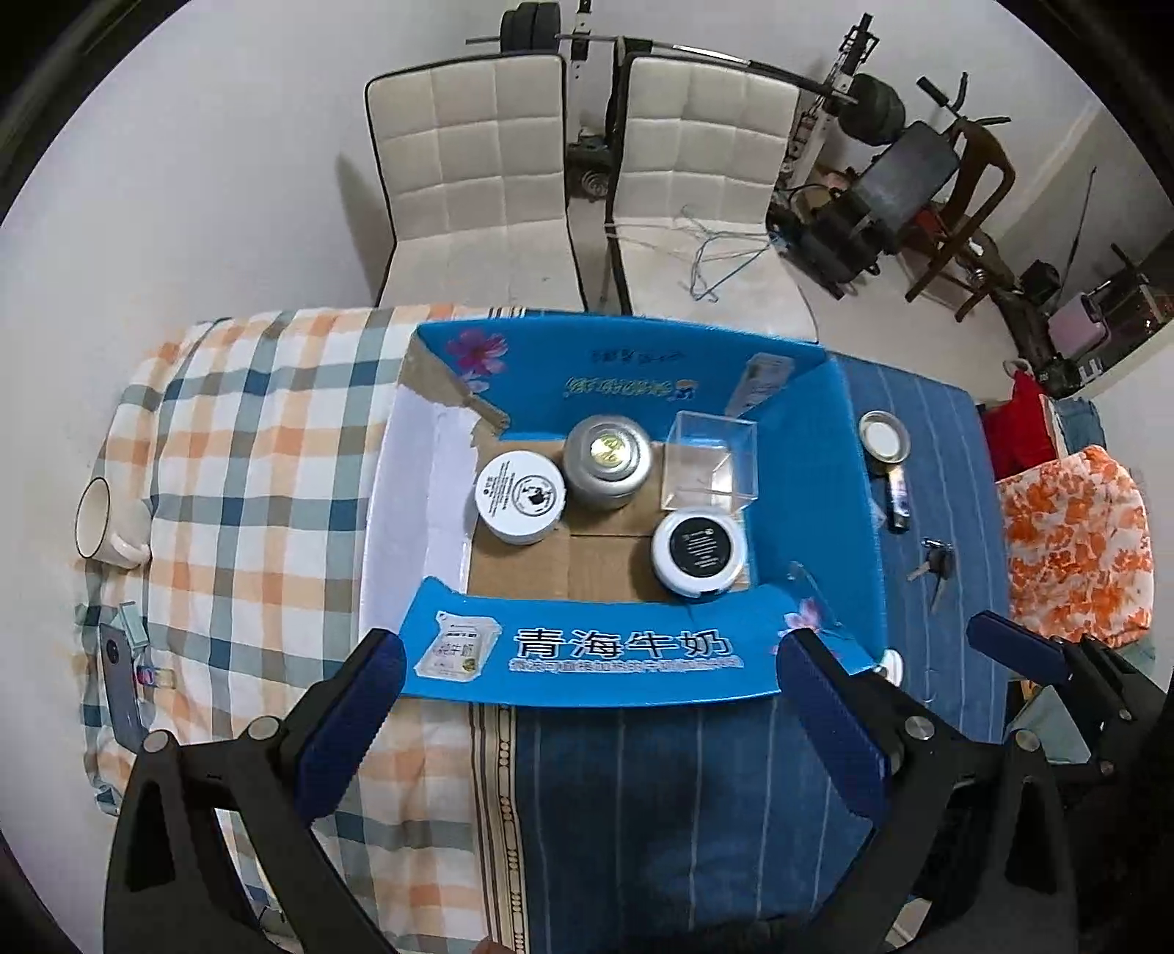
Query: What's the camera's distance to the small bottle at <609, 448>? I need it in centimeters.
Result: It's about 33.0 centimeters away.
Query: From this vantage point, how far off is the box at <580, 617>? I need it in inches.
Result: 12.7 inches from the camera.
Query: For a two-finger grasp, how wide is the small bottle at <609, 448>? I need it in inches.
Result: My estimate is 2.6 inches.
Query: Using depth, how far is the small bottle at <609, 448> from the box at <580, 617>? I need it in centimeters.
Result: I'd say 12.6 centimeters.
